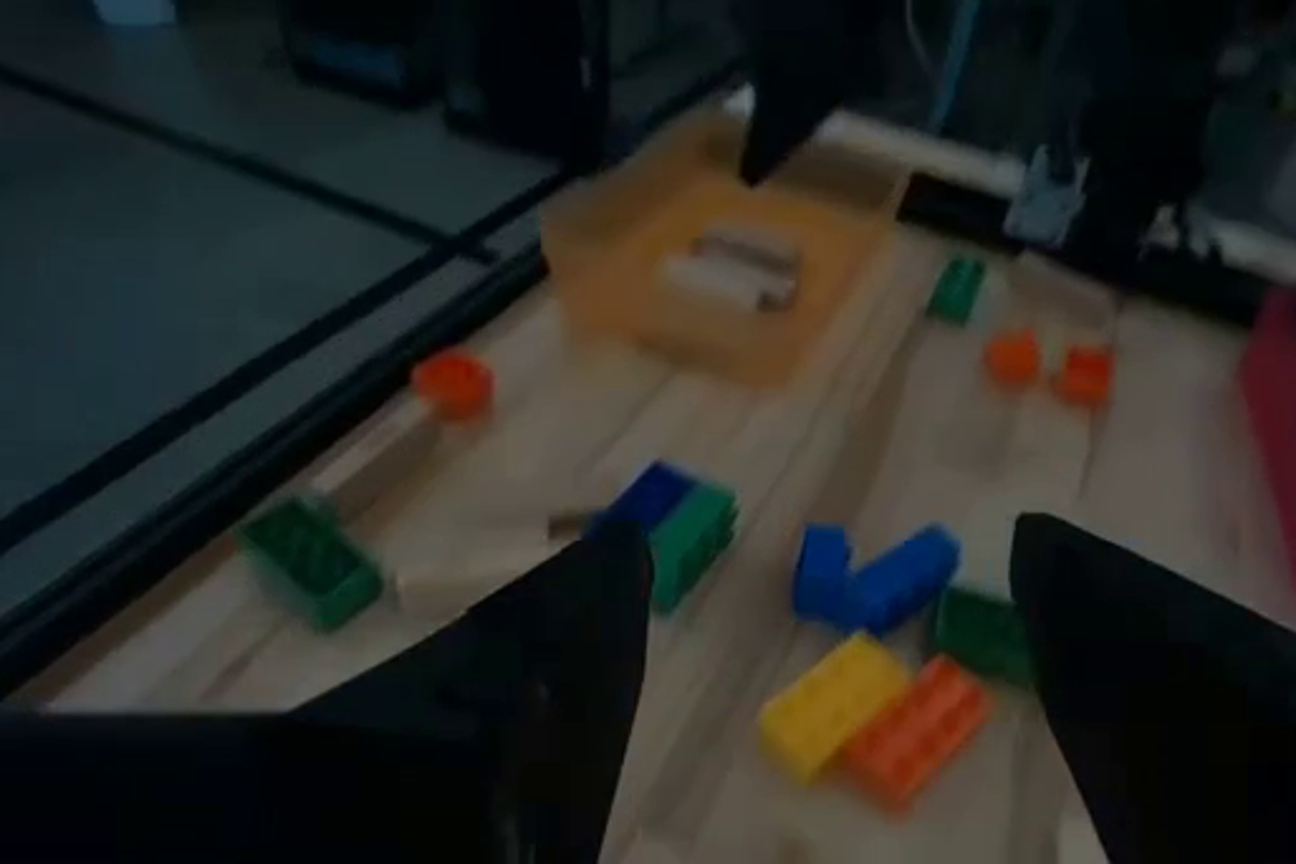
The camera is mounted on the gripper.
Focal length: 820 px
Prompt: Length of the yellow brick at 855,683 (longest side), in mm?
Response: It measures roughly 67 millimetres.

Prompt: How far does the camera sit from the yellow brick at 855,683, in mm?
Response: Maybe 355 millimetres.

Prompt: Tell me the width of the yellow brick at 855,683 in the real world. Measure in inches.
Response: It measures about 1.2 inches.

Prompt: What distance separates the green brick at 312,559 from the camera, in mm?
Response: Somewhere near 366 millimetres.

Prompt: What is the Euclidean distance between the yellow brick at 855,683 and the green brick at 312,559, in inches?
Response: My estimate is 9.8 inches.

